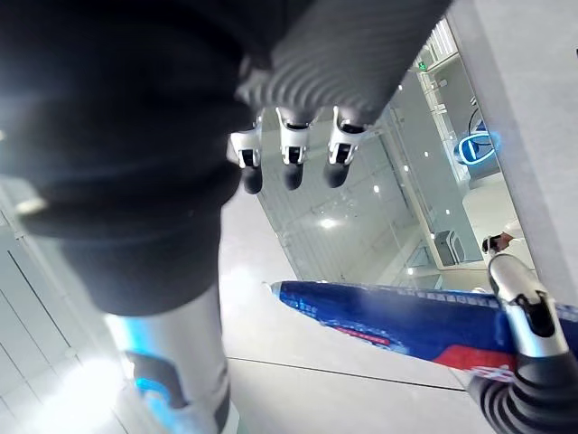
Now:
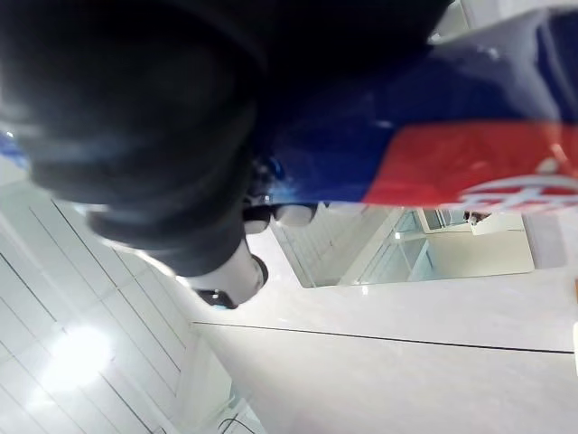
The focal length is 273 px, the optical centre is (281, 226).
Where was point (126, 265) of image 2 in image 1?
hidden
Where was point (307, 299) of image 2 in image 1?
[324, 337]
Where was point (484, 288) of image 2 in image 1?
hidden
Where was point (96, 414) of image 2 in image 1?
out of view
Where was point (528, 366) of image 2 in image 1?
hidden
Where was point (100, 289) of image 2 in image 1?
hidden
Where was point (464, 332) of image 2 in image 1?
hidden
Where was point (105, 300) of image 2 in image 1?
hidden
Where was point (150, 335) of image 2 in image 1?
hidden
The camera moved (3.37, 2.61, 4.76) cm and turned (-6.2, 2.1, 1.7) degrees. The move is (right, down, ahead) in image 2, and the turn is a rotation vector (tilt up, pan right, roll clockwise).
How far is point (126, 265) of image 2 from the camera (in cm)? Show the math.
In image 1: hidden, so can't triangulate
Depth by eye ≈ 223.8 cm
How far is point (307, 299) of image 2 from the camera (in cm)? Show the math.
In image 1: (324, 337)
Lens distortion: small
Without the rotation = (324, 337) rotated by (6.2, -2.1, -1.7) degrees = (315, 302)
Disparity in x = 315 - 307 = 8 px, too small to triangulate
Depth by eye ≈ 100.6 cm
